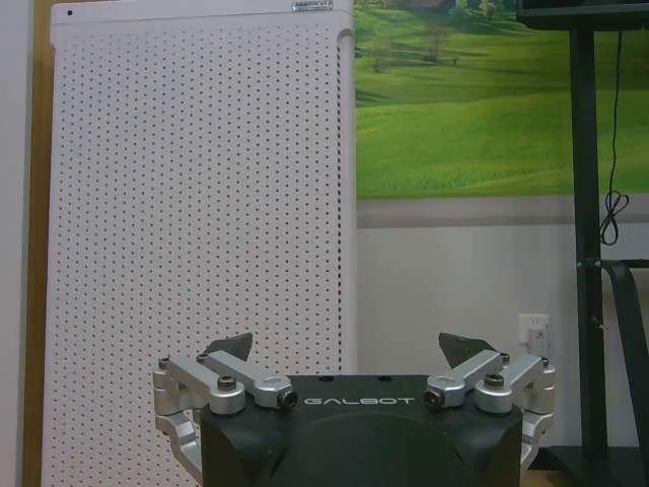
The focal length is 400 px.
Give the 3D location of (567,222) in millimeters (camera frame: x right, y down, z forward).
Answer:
(687, -80, 1122)

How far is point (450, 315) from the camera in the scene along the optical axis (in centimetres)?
114.2

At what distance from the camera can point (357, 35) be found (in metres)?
1.193

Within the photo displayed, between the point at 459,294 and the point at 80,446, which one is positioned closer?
the point at 80,446

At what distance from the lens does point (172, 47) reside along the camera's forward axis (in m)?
0.691

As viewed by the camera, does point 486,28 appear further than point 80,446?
Yes

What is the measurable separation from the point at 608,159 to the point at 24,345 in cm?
147.6

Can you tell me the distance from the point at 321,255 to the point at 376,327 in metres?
0.571

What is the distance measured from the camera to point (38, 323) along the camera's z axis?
75.7 centimetres

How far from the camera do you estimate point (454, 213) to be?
45.27 inches

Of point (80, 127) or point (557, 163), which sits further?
point (557, 163)

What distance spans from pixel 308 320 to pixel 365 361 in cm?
56.5

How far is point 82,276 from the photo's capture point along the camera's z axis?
68.4 centimetres

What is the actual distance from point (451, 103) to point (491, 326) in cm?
65.2

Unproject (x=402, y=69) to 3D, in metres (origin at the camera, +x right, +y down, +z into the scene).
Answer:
(0.229, -0.538, 1.178)

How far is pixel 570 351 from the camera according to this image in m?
1.108

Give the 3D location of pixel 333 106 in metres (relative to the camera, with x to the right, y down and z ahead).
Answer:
(0.014, -0.242, 0.665)

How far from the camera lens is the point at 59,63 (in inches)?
27.75

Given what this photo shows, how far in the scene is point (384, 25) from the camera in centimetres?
118.7

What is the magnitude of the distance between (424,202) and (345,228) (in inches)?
22.36

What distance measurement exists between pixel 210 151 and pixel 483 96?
858 millimetres
